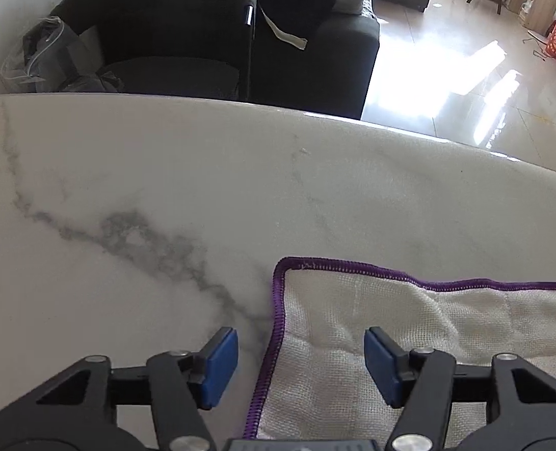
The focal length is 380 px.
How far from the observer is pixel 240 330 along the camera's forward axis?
179 millimetres

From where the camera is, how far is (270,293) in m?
0.19

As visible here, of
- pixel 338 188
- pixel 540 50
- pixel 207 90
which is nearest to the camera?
pixel 338 188

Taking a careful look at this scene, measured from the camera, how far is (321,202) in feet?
0.76

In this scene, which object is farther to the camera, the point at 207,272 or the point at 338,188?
the point at 338,188

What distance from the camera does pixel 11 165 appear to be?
0.24 m

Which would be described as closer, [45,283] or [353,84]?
[45,283]

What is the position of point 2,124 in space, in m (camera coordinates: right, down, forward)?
(-0.251, -0.094, 0.267)

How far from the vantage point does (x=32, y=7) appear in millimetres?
631

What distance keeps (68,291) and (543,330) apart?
0.913ft

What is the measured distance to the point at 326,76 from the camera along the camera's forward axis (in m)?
0.92

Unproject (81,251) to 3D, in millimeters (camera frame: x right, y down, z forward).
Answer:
(-115, 14, 199)

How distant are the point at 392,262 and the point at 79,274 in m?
0.18

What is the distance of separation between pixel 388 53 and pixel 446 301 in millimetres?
2116

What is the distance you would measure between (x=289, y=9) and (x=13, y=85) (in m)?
0.67

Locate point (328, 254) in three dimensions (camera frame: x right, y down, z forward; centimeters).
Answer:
(2.8, 1.6, 20.9)

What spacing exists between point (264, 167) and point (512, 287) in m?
0.18

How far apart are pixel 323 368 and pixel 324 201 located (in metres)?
0.10

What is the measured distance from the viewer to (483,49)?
2.26m

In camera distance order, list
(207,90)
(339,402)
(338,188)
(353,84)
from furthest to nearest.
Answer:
(353,84) > (207,90) > (338,188) > (339,402)

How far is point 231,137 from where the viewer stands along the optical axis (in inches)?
10.33

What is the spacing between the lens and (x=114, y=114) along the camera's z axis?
274 mm
